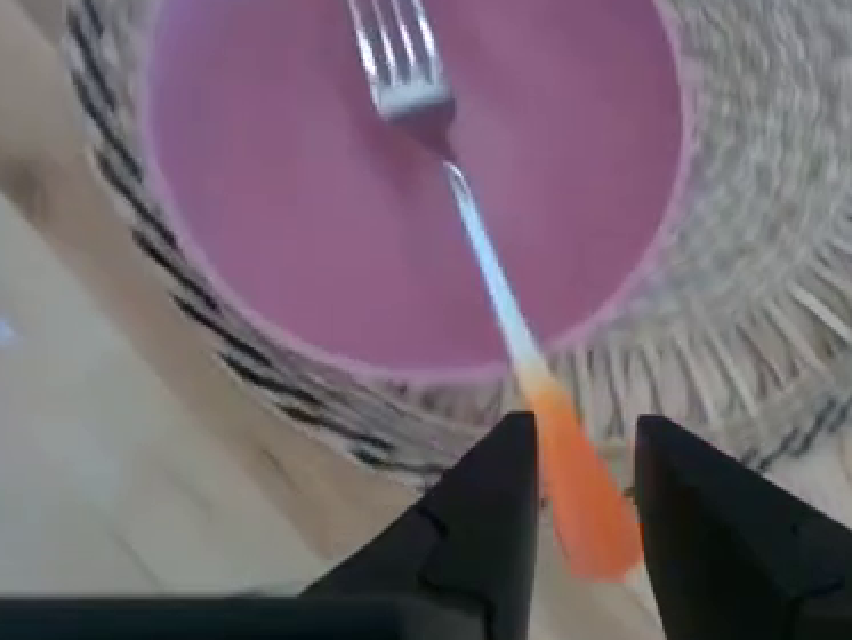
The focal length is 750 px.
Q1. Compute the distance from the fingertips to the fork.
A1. Approximately 174 mm.

